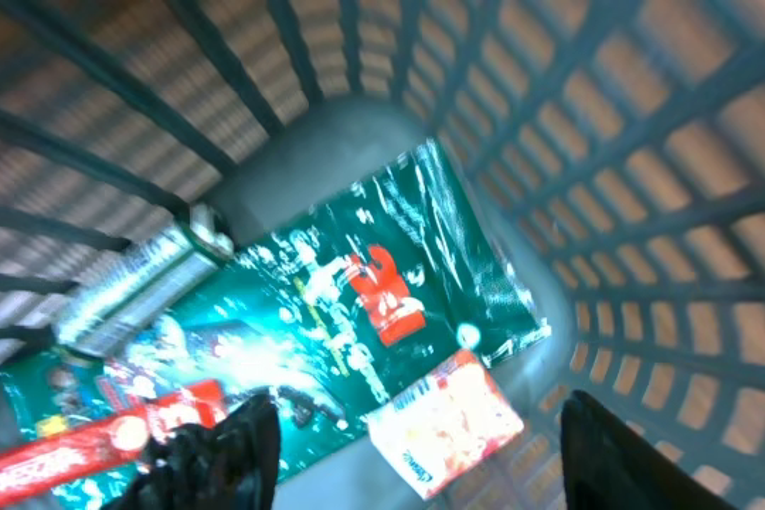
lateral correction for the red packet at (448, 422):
Right.
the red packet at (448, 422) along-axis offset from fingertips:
4.6 inches.
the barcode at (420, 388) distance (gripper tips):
6.6 inches.
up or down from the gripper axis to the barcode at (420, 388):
Down.
